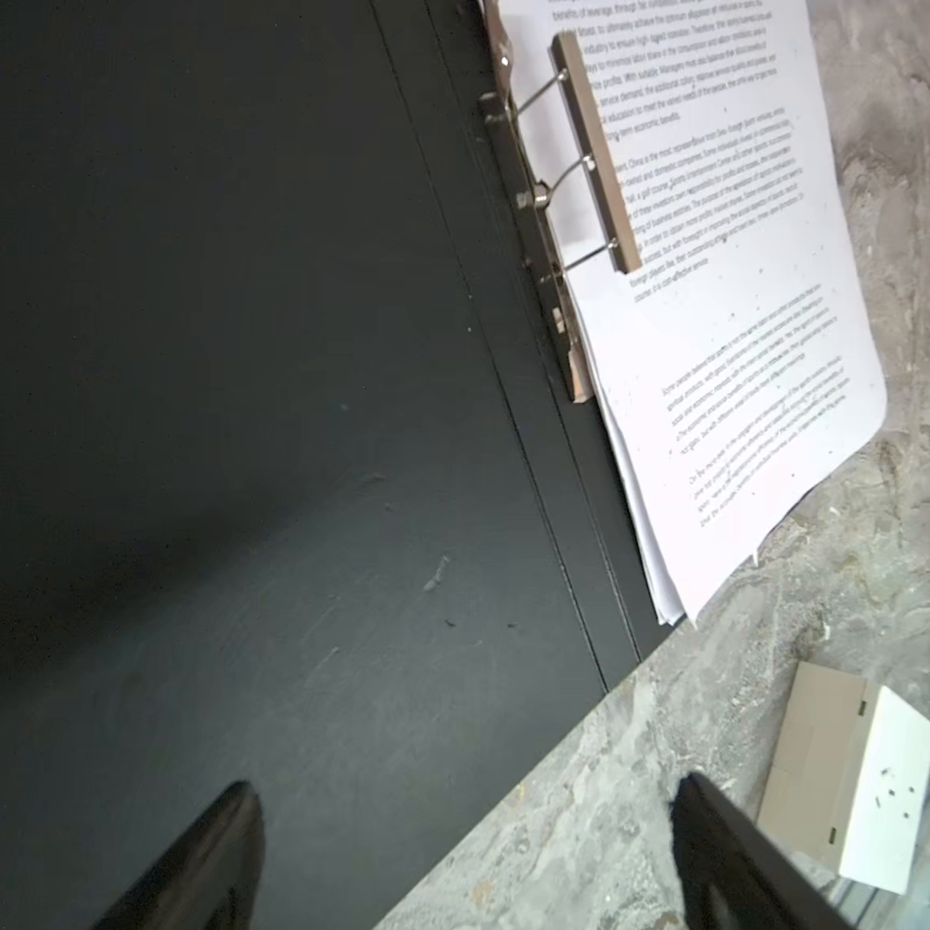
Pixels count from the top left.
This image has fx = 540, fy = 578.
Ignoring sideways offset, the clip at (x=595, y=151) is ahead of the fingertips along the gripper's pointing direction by 13.9 cm.
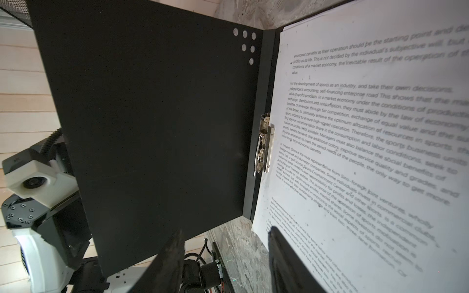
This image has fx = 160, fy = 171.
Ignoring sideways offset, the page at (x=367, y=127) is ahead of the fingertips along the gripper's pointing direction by 5.5 cm.
